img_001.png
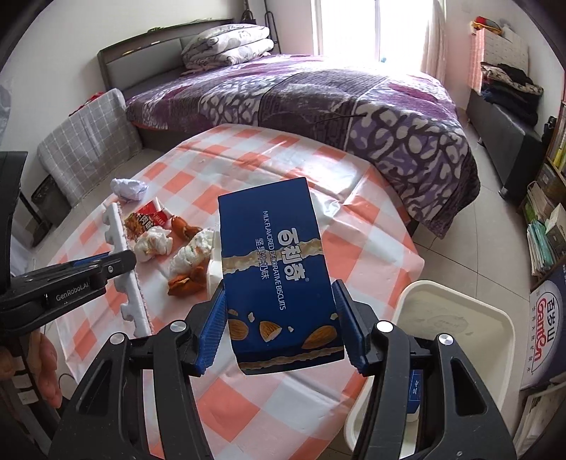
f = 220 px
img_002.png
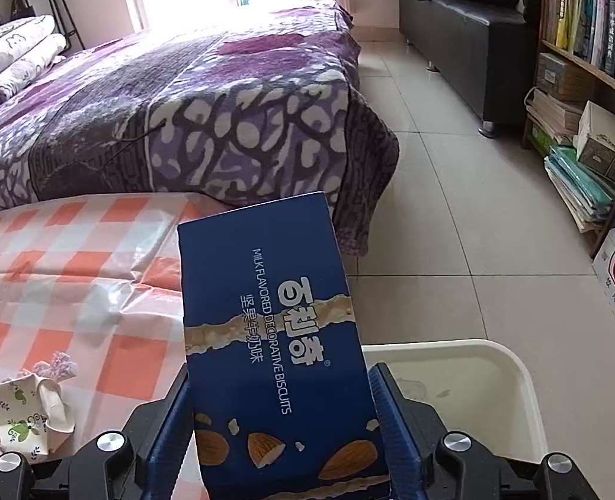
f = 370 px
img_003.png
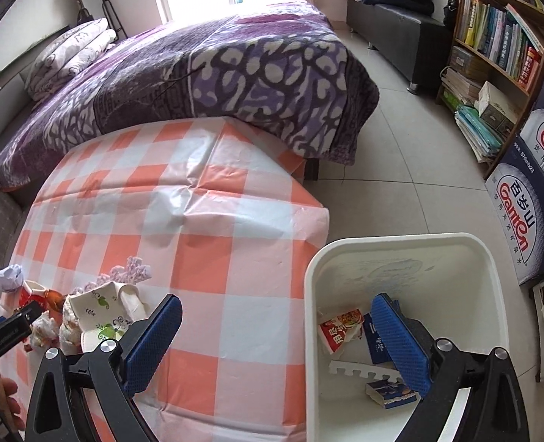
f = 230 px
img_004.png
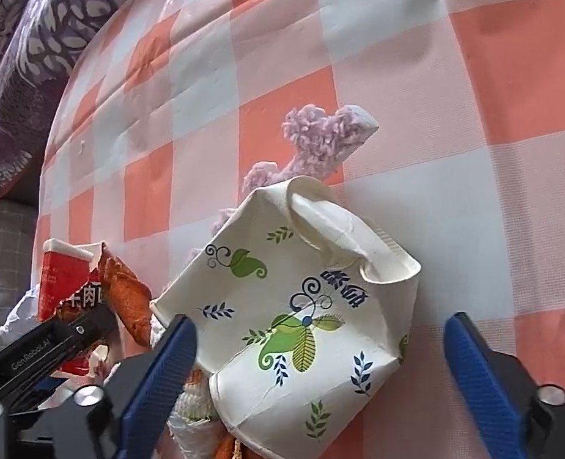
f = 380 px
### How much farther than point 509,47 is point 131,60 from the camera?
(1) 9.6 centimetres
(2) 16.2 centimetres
(2) 16.2 centimetres

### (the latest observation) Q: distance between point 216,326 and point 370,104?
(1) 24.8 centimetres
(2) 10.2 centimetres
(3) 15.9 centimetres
(2) 10.2 centimetres

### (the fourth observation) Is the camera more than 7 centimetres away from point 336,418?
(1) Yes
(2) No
(1) Yes

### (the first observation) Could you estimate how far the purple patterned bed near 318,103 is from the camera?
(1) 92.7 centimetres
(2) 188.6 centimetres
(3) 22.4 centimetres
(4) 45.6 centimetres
(4) 45.6 centimetres

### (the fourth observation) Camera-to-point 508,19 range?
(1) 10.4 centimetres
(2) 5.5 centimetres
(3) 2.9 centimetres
(1) 10.4 centimetres

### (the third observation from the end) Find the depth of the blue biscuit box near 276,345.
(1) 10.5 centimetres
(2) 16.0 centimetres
(1) 10.5 centimetres

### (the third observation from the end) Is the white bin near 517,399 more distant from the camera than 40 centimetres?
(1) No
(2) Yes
(1) No

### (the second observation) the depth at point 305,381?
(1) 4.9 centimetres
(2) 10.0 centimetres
(2) 10.0 centimetres

